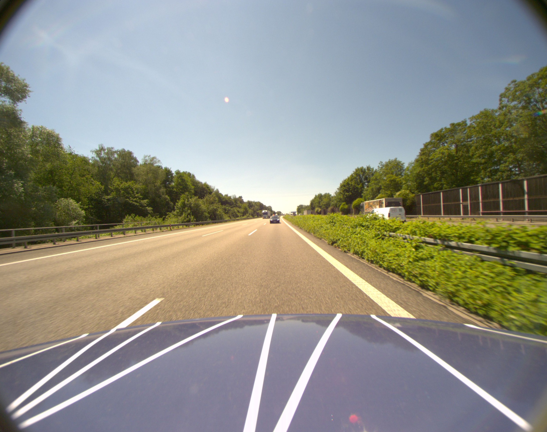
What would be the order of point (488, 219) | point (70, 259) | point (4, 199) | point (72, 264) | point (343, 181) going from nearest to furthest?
point (72, 264) < point (70, 259) < point (4, 199) < point (488, 219) < point (343, 181)

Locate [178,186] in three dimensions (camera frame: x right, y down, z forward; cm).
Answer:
(-3100, -1033, 6226)

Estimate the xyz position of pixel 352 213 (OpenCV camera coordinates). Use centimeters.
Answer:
(2576, -164, 6359)

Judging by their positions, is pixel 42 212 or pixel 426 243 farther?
pixel 42 212

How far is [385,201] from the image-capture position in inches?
1102

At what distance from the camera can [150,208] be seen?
4589 cm

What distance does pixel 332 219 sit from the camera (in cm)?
1495

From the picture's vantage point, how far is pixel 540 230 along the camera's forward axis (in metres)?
13.5

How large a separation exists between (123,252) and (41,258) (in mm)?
3038

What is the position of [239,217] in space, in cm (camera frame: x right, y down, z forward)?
(-1346, -41, 7410)

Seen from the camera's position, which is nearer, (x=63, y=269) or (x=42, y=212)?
(x=63, y=269)

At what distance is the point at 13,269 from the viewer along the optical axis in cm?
681

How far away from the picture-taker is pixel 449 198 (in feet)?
89.1

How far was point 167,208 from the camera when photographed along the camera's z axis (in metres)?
56.5

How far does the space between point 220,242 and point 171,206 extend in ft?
176

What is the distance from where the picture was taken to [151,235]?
59.7ft

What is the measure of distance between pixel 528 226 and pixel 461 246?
65.1 ft

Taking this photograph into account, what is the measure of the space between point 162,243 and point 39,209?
17657 mm

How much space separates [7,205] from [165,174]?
131ft

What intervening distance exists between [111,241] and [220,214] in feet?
141

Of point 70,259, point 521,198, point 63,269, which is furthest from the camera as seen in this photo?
point 521,198

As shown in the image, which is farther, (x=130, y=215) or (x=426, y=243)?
(x=130, y=215)

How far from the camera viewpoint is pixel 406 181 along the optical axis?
38.3 m
